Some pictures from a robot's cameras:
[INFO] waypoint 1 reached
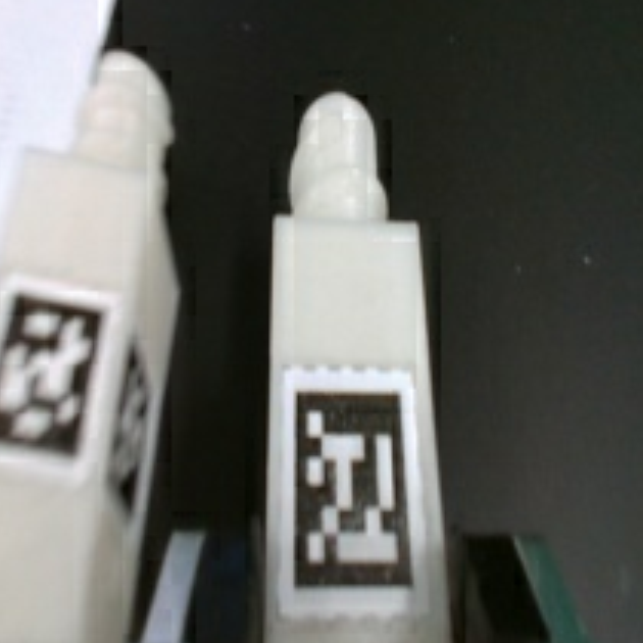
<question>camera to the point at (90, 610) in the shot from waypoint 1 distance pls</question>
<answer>Roughly 92 mm</answer>
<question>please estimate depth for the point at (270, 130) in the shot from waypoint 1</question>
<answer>Roughly 158 mm</answer>
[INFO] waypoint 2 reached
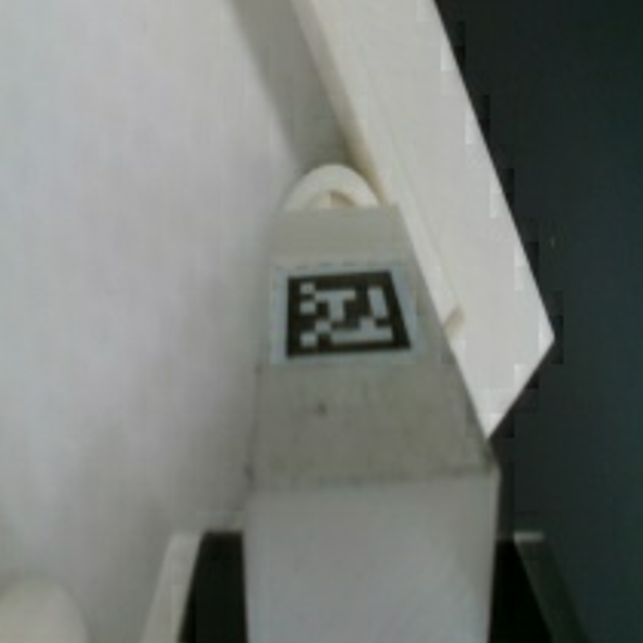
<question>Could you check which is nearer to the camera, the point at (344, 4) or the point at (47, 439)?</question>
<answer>The point at (344, 4)</answer>
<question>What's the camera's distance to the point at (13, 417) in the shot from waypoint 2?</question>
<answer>Roughly 147 mm</answer>
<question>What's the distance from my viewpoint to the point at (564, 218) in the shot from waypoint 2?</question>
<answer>Roughly 168 mm</answer>
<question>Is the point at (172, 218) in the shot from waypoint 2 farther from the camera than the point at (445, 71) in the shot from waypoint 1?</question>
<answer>Nope</answer>
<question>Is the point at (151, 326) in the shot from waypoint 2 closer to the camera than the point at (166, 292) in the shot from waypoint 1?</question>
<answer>Nope</answer>
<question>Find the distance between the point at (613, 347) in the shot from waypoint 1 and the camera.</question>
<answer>Roughly 147 mm</answer>
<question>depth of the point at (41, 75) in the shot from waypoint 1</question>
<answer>Roughly 156 mm</answer>
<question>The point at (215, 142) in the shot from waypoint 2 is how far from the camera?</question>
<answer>Roughly 148 mm</answer>
